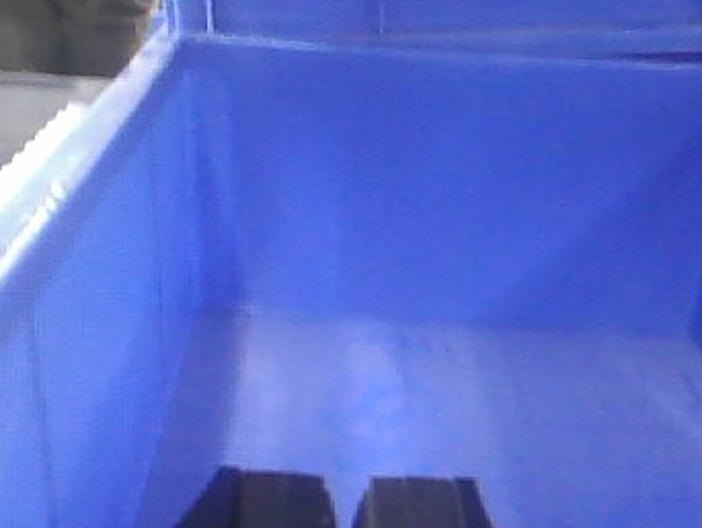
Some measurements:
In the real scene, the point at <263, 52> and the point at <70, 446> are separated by 31.5 centimeters, point to point.
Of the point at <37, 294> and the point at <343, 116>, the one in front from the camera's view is the point at <37, 294>.
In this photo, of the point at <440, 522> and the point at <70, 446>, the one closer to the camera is the point at <440, 522>.
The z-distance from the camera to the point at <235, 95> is 58.3 centimeters.
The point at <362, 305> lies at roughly 62.4 centimeters from the camera.
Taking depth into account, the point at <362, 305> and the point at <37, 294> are 35.3 centimeters apart.
